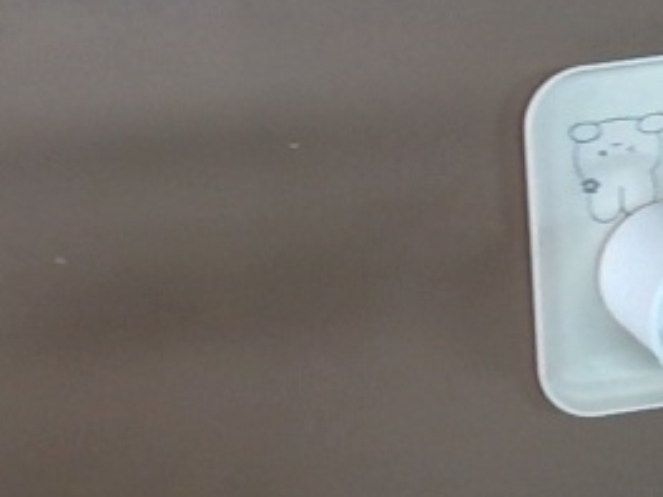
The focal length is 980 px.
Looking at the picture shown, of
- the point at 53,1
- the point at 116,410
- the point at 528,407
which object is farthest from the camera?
the point at 528,407

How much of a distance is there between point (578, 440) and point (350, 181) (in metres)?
0.227

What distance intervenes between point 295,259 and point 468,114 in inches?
5.22

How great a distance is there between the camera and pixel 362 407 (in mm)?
619

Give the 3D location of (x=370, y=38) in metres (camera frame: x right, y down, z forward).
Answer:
(0.021, -0.120, 0.557)

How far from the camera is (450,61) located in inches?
22.33

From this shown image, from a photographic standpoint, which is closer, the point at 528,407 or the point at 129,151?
the point at 129,151

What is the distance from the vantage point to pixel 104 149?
0.551 m

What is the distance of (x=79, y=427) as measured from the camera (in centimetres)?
59.6

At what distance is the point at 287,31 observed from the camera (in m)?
0.548

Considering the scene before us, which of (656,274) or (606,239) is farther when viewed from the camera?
(606,239)

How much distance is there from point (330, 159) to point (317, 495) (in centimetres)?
21.8

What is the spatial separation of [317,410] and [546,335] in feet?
0.484

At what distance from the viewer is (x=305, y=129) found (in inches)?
22.25

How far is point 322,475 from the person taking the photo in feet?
2.061

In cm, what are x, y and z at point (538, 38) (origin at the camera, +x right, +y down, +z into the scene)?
(11.8, -12.1, 57.1)

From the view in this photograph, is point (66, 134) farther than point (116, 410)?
No

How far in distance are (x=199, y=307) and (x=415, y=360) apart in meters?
0.138

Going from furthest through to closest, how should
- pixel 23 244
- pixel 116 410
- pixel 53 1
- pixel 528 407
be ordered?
1. pixel 528 407
2. pixel 116 410
3. pixel 23 244
4. pixel 53 1

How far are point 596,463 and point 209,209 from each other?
0.299 metres

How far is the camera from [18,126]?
540mm

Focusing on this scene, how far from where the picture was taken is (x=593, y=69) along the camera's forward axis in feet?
1.899

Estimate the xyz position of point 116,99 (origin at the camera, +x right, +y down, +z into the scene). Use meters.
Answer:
(-0.123, -0.086, 0.544)
